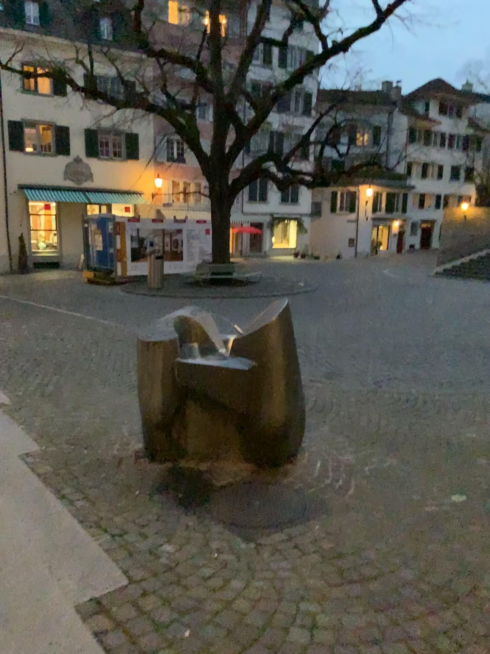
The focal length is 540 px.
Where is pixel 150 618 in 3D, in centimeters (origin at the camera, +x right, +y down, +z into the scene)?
(-36, 115, 209)

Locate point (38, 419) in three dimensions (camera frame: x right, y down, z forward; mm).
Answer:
(-1716, 827, 4520)

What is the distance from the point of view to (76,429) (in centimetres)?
441

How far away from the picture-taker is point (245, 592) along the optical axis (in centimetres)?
230

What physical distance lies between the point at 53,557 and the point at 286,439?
173cm

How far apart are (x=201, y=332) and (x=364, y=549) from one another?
203 cm

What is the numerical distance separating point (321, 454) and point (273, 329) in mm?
1159

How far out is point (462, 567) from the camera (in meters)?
2.61

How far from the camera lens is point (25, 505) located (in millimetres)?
2906

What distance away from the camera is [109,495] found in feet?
10.6

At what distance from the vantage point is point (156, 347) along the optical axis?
380 centimetres

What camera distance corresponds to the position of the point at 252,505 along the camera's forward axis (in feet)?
10.7

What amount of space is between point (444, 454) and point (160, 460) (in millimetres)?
2179

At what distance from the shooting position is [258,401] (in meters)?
3.67

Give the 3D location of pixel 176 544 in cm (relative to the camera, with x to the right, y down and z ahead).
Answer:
(-34, 112, 270)

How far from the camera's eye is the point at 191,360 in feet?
12.2

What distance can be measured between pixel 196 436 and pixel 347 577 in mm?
1639

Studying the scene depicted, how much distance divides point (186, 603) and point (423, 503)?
1.77m
